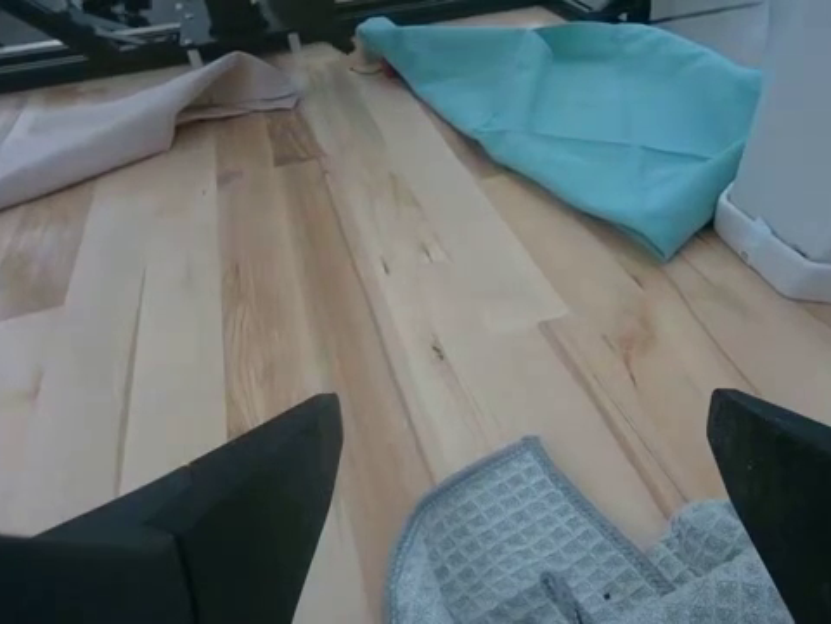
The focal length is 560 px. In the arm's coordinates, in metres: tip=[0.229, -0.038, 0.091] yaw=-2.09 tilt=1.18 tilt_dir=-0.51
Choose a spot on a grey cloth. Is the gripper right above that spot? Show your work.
Grey cloth: at (511, 553)
Where the gripper would land: (511, 598)
Offset right in the image ~ 0.001 m
Offset up in the image ~ 0.017 m
Image right, in the arm's axes = (cos(yaw), sin(yaw)) = (cos(-2.09), sin(-2.09)) = (-0.496, -0.868)
Image up, in the arm's axes = (-sin(yaw), cos(yaw)) = (0.868, -0.496)
Move = offset right * image right + offset up * image up = 0.001 * (-0.496, -0.868) + 0.017 * (0.868, -0.496) = (0.014, -0.009) m
Target = tip + move = (0.229, -0.038) + (0.014, -0.009) = (0.243, -0.047) m
Length of the move = sqrt(0.014**2 + (-0.009)**2) = 0.017 m
Lined up (within 0.02 m)? 0.017 < 0.02, so yes
